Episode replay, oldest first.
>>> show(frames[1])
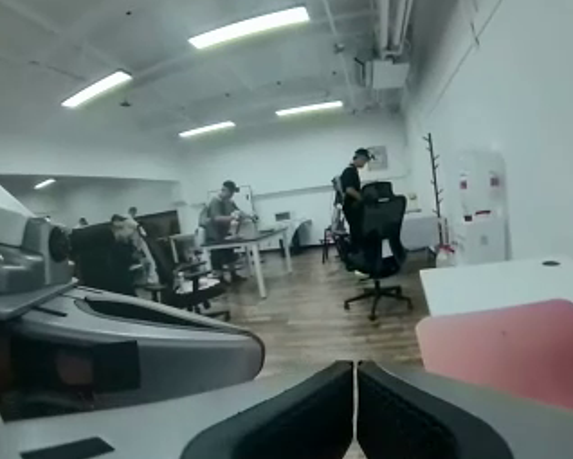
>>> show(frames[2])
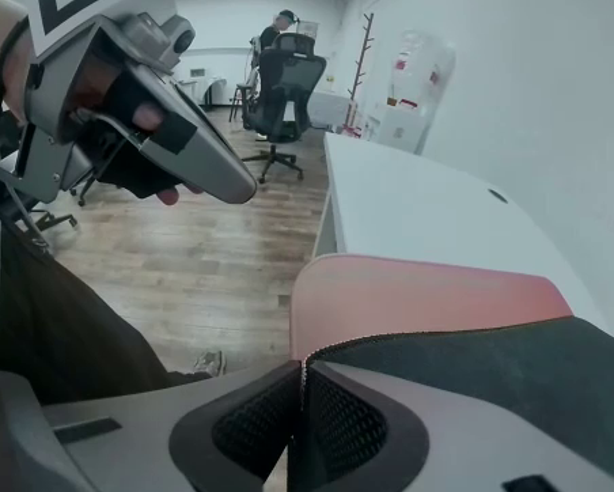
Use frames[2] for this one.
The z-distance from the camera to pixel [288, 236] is 136 cm.
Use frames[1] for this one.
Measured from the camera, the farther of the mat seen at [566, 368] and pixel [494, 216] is pixel [494, 216].
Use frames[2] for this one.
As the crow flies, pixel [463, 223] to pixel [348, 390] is 31 cm.
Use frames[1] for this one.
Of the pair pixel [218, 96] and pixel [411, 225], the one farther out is pixel [218, 96].
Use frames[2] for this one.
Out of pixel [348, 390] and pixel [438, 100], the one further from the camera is pixel [438, 100].
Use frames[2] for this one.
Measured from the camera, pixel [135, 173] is 12 cm away.
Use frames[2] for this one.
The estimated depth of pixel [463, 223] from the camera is 27 cm.
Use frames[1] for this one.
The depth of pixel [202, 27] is 285 cm.
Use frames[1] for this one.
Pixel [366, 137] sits 468 cm from the camera.
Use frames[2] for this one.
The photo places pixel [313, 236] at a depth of 138 cm.
